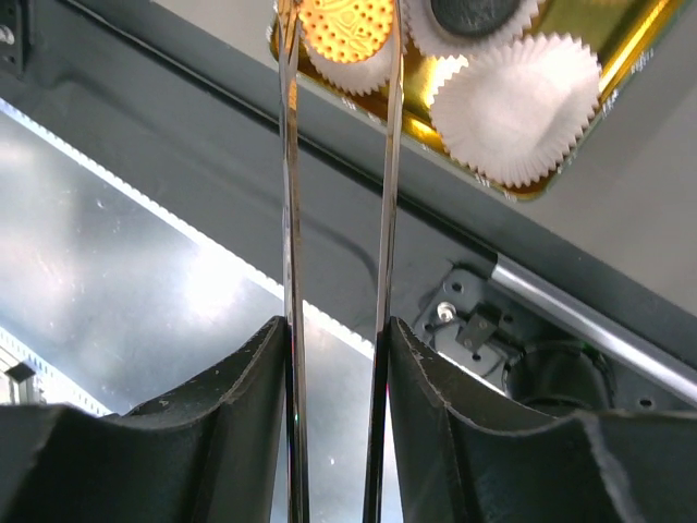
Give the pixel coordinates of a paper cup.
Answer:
(x=359, y=71)
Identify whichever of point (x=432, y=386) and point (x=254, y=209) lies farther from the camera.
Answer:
point (x=254, y=209)
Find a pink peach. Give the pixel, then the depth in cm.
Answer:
pink peach not visible
